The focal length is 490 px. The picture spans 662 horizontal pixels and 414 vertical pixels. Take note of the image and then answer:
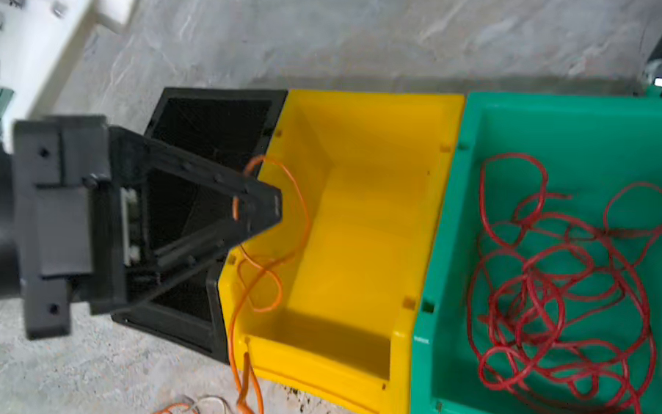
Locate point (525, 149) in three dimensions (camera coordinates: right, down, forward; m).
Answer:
(0.113, -0.032, 0.315)

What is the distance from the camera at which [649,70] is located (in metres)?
0.293

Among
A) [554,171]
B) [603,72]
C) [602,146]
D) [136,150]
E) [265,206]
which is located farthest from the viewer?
[603,72]

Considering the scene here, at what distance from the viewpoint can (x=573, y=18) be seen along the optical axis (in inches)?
15.64

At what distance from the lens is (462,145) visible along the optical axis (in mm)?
291

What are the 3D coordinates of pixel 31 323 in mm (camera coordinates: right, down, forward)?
(-91, 33, 140)

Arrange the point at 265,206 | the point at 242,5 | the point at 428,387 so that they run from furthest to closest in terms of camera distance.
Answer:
the point at 242,5
the point at 428,387
the point at 265,206

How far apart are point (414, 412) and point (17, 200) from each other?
0.713 ft

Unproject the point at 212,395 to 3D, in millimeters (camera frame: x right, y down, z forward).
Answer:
(-89, 132, 360)

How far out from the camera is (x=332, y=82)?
0.450 metres

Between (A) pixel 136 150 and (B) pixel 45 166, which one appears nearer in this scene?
(B) pixel 45 166

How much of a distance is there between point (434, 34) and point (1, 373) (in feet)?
1.605

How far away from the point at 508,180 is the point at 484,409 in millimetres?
134

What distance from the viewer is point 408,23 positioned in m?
0.449

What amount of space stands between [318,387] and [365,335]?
0.052 metres

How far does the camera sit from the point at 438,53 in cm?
42.5

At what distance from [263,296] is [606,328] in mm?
202

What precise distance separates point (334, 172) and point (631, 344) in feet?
0.709

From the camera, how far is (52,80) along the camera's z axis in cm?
16.9

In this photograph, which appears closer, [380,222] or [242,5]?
[380,222]

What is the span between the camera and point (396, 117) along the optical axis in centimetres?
33.0

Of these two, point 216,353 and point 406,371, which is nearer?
point 406,371

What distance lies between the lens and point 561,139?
11.78 inches
